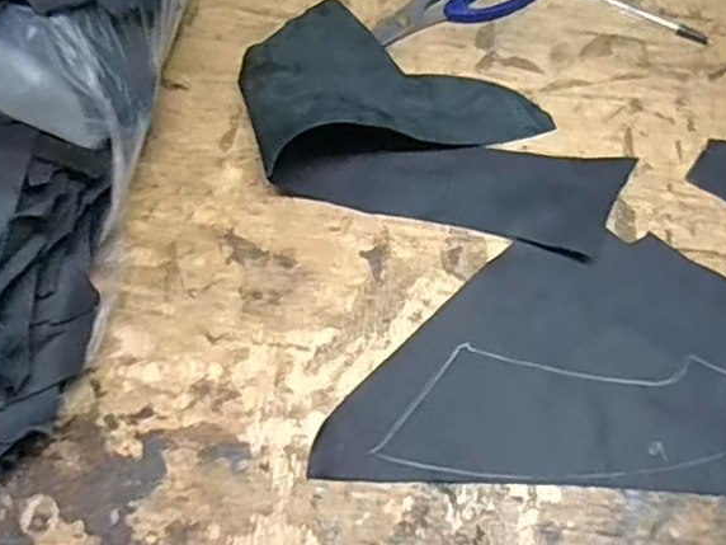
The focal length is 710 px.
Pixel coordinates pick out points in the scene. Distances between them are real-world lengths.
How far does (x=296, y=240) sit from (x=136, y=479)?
14.9 centimetres

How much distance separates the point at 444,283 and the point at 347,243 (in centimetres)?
6.3

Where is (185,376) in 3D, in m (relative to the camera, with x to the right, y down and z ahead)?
(-0.091, 0.054, 0.394)

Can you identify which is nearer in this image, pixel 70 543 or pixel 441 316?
pixel 70 543

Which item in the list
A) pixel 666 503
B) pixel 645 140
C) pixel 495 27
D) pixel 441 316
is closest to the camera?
pixel 666 503

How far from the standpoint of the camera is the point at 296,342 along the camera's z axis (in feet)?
1.31

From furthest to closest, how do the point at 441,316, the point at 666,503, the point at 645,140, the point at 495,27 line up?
the point at 495,27 → the point at 645,140 → the point at 441,316 → the point at 666,503

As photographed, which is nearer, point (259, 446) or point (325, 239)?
point (259, 446)

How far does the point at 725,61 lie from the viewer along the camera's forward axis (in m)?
0.47

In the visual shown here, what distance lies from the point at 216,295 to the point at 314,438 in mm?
100

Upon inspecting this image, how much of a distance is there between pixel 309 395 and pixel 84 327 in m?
0.12

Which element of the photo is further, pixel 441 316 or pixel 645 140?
pixel 645 140

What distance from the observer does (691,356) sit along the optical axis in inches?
14.82

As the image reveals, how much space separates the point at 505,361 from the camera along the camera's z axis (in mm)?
384

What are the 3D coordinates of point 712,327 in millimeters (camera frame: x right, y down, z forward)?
(196, 31, 383)

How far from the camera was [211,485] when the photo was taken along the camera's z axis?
368mm

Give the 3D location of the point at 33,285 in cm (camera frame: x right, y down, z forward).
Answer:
(-15.6, 0.5, 36.5)

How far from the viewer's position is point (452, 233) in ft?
1.39

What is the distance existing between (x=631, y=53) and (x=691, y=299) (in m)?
0.19

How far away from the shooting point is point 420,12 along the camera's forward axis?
0.50 m

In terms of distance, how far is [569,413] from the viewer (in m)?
0.37

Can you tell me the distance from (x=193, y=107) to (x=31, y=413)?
0.21 meters

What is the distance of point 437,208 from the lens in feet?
1.42
